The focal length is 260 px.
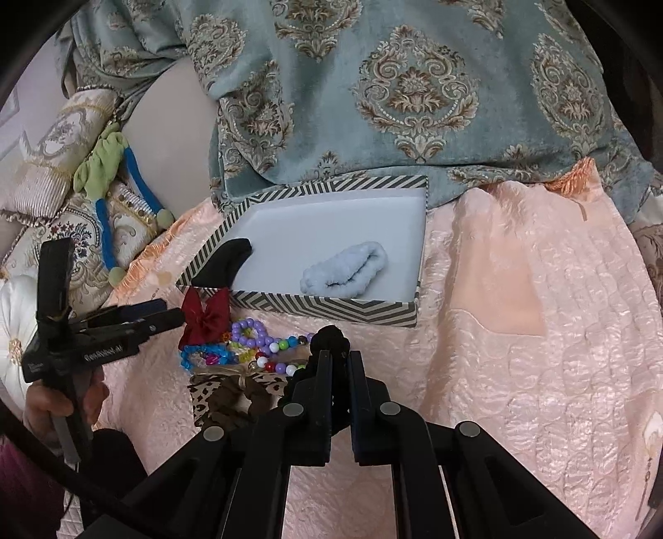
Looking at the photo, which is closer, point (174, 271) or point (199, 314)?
point (199, 314)

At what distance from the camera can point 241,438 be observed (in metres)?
0.069

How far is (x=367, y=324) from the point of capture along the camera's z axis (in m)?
0.234

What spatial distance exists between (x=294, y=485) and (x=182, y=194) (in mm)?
845

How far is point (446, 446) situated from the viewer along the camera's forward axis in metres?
0.065

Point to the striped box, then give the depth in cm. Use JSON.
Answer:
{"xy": [332, 309], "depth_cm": 23.2}

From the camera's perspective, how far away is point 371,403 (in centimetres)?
8.3

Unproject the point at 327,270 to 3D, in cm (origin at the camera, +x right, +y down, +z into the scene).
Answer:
(-0.6, -2.3, 23.6)

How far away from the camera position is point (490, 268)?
0.733 feet

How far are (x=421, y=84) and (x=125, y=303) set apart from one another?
2.407ft

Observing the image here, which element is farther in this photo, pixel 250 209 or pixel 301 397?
pixel 250 209

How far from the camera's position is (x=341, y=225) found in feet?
1.152

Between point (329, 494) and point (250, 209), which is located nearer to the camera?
point (329, 494)

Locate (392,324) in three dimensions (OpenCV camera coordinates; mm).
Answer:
(52, 27, 222)

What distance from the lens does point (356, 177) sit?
1.318 feet

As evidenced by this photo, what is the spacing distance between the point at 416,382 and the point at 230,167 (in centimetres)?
52.8

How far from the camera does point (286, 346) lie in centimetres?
23.2

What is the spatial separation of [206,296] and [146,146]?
28.44 inches
